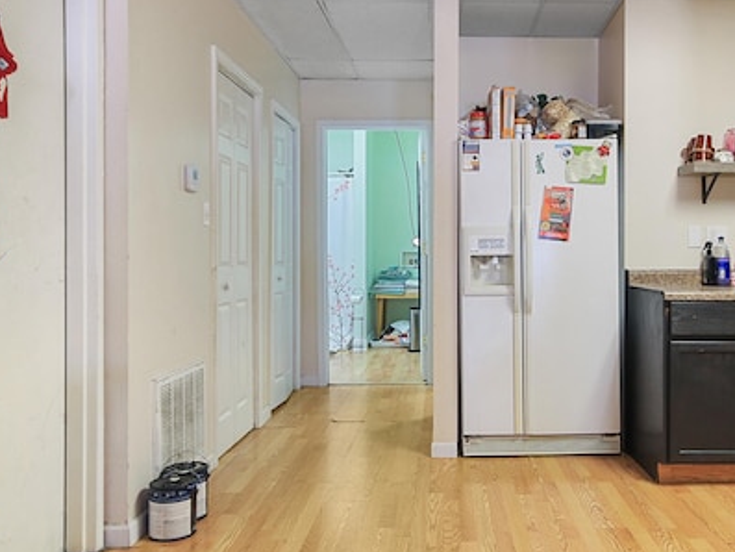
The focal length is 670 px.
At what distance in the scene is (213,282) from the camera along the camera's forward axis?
134 inches

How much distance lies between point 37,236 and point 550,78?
294cm

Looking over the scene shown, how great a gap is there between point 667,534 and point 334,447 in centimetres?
186

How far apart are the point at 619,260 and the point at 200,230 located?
2.10 metres

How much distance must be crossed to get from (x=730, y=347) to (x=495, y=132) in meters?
1.55

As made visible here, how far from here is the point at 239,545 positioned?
2.54 metres

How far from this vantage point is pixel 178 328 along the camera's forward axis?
2.97 metres

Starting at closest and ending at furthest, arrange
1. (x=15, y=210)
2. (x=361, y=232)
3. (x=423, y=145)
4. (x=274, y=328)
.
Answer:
(x=15, y=210), (x=274, y=328), (x=423, y=145), (x=361, y=232)

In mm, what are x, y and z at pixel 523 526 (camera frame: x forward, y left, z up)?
(2564, -601, -961)

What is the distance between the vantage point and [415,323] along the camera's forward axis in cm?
678

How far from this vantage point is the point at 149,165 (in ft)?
8.73

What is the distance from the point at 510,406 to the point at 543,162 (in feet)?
4.17

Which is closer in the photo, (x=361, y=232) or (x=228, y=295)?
(x=228, y=295)

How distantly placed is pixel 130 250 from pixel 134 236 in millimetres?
62

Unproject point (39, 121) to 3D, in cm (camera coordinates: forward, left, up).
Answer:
(230, 104, 50)

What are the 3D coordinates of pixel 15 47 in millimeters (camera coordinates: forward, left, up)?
(2168, 1056, 699)

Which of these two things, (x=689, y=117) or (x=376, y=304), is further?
(x=376, y=304)

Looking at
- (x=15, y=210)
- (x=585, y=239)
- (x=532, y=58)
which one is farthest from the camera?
(x=532, y=58)

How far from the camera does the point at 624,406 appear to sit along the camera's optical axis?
137 inches

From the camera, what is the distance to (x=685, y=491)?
286cm

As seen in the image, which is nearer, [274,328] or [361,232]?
[274,328]

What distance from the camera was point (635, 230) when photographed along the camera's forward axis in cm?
344

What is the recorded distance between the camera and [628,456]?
339cm
